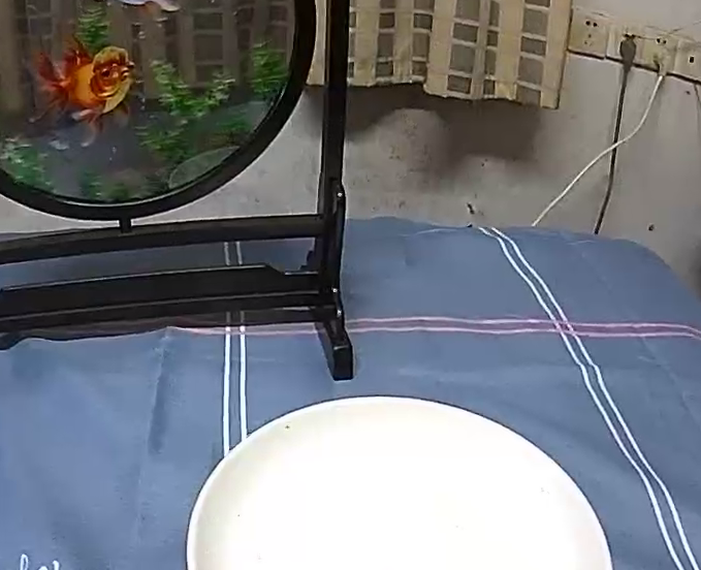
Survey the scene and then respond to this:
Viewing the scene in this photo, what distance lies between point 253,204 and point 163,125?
76.2 centimetres

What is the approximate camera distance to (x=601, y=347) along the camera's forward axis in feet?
1.847

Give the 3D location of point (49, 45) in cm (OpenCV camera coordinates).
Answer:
(-20.9, -18.5, 40.5)

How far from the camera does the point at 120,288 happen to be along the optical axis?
520mm

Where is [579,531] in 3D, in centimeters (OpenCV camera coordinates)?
(15.2, 14.9, 36.6)

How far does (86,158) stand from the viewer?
0.457m

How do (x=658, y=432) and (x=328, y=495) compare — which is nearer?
(x=328, y=495)

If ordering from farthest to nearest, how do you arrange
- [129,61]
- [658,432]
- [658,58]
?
1. [658,58]
2. [658,432]
3. [129,61]

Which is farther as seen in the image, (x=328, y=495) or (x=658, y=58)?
(x=658, y=58)

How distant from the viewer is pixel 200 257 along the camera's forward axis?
66.5 centimetres

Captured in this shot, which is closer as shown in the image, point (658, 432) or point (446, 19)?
point (658, 432)

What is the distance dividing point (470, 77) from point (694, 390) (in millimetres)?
630

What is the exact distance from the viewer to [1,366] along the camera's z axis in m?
0.491

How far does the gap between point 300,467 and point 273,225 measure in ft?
0.679

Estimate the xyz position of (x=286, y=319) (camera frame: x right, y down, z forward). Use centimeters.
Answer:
(-5.9, 3.2, 58.9)

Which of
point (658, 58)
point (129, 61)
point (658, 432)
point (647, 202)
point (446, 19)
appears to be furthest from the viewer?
point (647, 202)

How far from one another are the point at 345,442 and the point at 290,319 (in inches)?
7.27

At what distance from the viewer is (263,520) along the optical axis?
0.370 metres

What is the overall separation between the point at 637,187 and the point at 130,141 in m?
1.123

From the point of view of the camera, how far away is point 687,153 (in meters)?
1.232

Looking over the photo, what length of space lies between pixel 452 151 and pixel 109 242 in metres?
0.847

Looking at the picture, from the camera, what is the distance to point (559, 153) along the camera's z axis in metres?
1.220

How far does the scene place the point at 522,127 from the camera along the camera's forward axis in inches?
46.82
